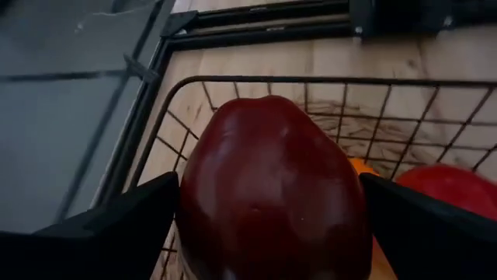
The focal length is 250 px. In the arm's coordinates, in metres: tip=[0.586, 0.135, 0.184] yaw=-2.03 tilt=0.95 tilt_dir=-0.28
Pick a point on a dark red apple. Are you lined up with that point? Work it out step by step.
Dark red apple: at (272, 190)
Going straight down, the gripper lands at: (273, 186)
Error right in the image: about 0.004 m
Error up in the image: about -0.013 m
Image right, in the arm's axes = (cos(yaw), sin(yaw)) = (cos(-2.03), sin(-2.03)) = (-0.443, -0.896)
Image up, in the arm's axes = (-sin(yaw), cos(yaw)) = (0.896, -0.443)
Move = error right * image right + error up * image up = 0.004 * (-0.443, -0.896) + (-0.013) * (0.896, -0.443) = (-0.013, 0.002) m
Target = tip + move = (0.586, 0.135) + (-0.013, 0.002) = (0.573, 0.137) m
Distance to move = sqrt((-0.013)^2 + 0.002^2) = 0.013 m
Lined up (within 0.02 m)? 0.013 < 0.02, so yes
